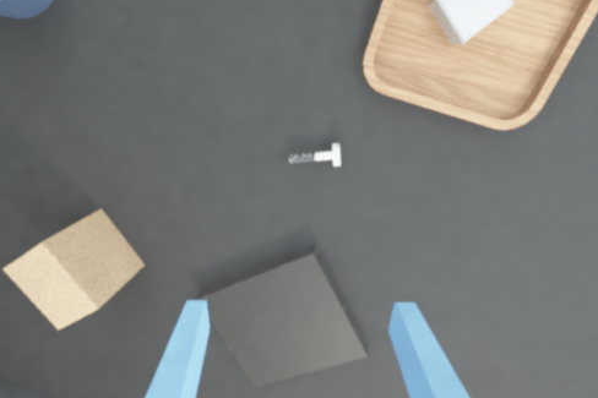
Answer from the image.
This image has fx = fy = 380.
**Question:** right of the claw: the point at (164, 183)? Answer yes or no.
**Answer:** no

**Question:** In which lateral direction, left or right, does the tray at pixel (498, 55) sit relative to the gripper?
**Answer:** right

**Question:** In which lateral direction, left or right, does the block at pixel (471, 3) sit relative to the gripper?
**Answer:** right

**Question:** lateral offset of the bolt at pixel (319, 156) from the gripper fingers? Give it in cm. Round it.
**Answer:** 3 to the right

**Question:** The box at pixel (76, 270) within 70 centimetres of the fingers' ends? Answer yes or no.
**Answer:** yes

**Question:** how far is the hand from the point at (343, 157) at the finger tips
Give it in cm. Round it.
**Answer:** 22

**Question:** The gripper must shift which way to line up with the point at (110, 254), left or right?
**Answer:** left

